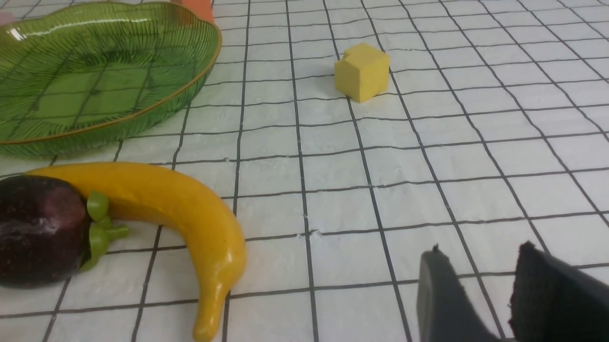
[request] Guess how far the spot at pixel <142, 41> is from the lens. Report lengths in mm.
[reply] Close to 481 mm.
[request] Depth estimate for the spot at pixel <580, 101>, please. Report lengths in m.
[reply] Depth: 0.377 m.
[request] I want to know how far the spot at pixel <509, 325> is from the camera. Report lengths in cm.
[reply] Estimated at 22.9 cm.
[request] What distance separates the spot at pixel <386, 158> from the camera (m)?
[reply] Roughly 0.332 m from the viewpoint.
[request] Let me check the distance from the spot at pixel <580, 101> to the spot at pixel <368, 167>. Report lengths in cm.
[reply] Best guess: 20.7 cm.
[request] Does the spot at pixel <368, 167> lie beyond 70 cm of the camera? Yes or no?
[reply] No.
